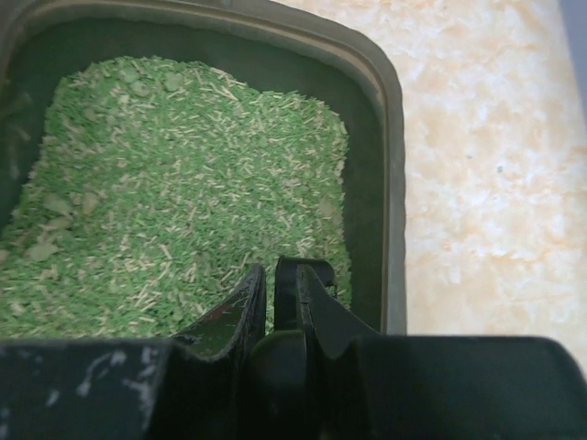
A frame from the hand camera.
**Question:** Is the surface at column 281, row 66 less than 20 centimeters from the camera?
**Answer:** no

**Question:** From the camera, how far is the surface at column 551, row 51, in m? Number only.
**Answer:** 0.414

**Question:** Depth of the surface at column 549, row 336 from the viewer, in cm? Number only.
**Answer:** 33.7

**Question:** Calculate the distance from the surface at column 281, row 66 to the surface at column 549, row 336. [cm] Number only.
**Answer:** 34.4

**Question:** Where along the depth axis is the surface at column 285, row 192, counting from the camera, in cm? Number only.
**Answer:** 28.7

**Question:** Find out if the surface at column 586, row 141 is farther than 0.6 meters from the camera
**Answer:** no

